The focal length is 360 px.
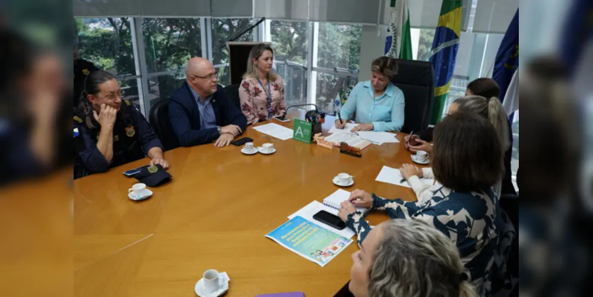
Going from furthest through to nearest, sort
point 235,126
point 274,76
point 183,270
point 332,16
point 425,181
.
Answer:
point 332,16 → point 274,76 → point 235,126 → point 425,181 → point 183,270

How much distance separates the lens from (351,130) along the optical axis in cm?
259

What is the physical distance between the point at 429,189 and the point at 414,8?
2572 millimetres

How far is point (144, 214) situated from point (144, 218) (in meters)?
0.03

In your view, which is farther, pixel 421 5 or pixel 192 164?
pixel 421 5

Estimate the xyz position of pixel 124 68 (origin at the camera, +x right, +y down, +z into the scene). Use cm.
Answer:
(-176, -82, 372)

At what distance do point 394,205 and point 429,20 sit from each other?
2697 millimetres

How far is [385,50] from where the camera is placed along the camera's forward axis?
366 centimetres

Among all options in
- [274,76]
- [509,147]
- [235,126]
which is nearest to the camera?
[509,147]

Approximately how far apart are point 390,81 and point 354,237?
1787 millimetres

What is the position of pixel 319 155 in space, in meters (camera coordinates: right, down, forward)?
(0.13, 0.04, 2.17)

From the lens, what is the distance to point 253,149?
7.16ft

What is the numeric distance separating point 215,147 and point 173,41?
2307mm

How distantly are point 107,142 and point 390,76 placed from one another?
197 centimetres

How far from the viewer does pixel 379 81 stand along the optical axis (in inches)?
108

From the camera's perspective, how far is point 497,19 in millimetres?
3166

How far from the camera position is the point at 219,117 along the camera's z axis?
271 cm

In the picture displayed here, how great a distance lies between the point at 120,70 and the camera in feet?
12.1

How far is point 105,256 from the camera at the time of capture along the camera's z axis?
1.25m

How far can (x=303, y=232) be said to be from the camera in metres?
1.42

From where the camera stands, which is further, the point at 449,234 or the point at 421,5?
the point at 421,5

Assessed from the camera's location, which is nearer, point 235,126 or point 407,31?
point 235,126

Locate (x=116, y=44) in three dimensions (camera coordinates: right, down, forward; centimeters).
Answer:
(-179, -103, 360)
